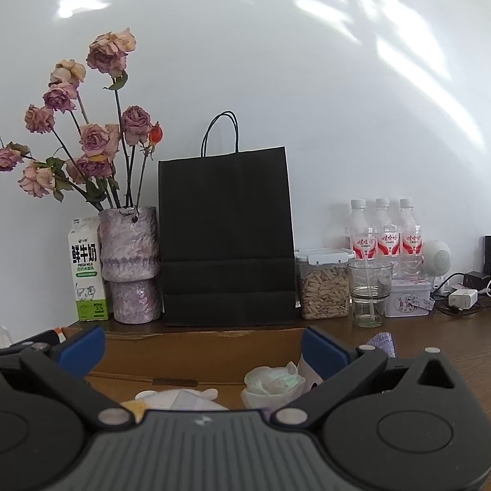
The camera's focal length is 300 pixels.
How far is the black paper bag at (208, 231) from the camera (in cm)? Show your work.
Actual size: about 24.9 cm
Edges: (160, 233), (292, 229)
Size in pixels = sqrt((292 - 160)^2 + (233 - 229)^2) = 132 px
Distance = focal length * actual size / size in pixels = 300 * 24.9 / 132 = 56.6 cm
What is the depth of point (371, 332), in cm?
44.3
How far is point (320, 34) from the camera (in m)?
0.562
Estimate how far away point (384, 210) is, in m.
0.568
